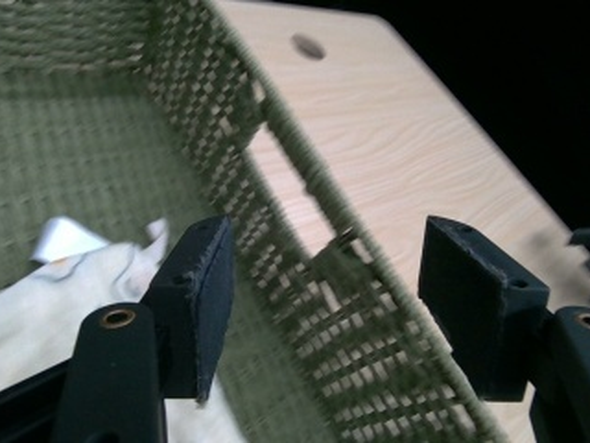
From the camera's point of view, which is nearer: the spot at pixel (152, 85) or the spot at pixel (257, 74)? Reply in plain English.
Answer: The nearer one is the spot at pixel (257, 74).
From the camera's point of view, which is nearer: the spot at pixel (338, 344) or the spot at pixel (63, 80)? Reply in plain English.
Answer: The nearer one is the spot at pixel (338, 344).
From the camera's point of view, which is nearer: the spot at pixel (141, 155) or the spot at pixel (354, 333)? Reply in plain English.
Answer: The nearer one is the spot at pixel (354, 333).
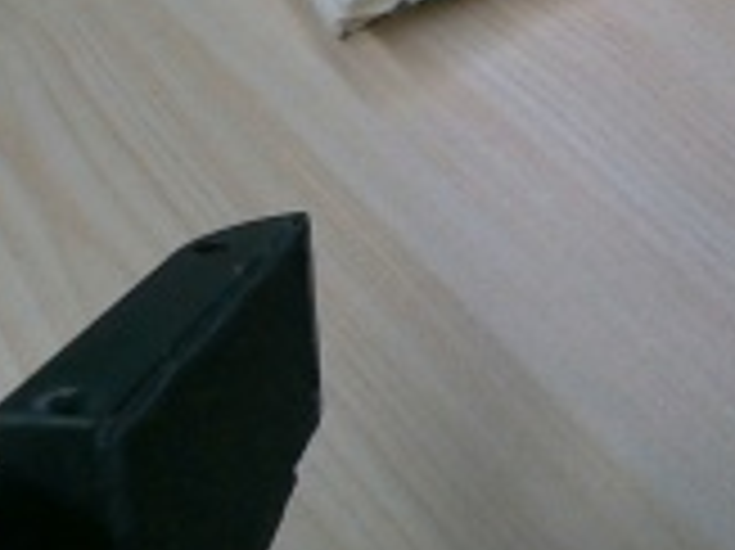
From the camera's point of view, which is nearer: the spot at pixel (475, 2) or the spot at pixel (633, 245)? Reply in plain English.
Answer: The nearer one is the spot at pixel (633, 245).
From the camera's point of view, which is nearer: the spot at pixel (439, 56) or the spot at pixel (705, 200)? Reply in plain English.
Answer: The nearer one is the spot at pixel (705, 200).
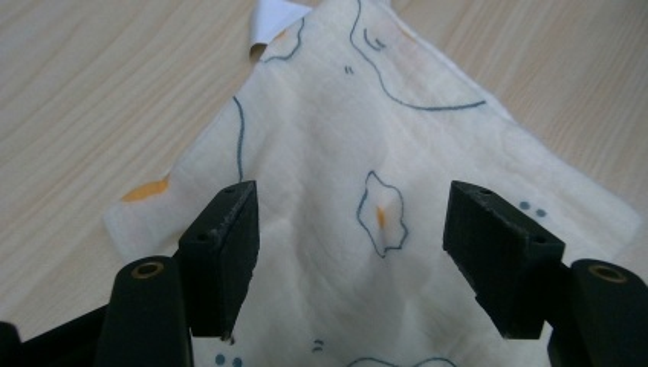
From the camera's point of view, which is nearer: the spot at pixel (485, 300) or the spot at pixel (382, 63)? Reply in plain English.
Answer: The nearer one is the spot at pixel (485, 300).
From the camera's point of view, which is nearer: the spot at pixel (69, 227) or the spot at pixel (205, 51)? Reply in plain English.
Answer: The nearer one is the spot at pixel (69, 227).
